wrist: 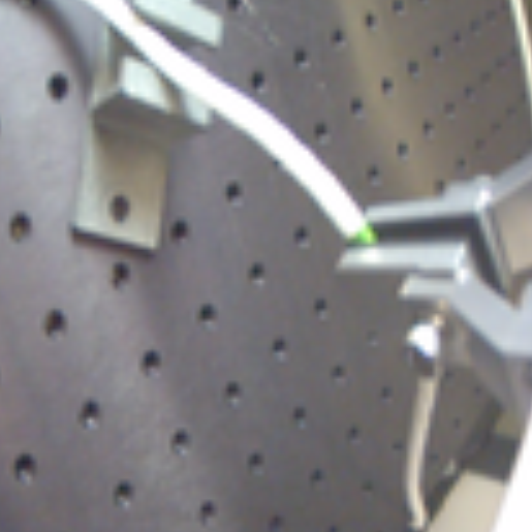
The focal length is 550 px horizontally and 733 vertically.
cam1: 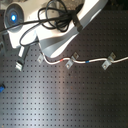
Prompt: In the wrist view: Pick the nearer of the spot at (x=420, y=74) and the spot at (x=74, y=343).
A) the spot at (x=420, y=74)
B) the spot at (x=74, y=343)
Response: B

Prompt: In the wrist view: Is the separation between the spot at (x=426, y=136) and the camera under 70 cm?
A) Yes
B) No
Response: A

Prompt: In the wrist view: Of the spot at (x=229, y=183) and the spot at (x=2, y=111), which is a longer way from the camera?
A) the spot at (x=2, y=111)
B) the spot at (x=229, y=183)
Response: B

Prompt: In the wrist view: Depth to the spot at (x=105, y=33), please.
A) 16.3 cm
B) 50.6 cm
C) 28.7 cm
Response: A

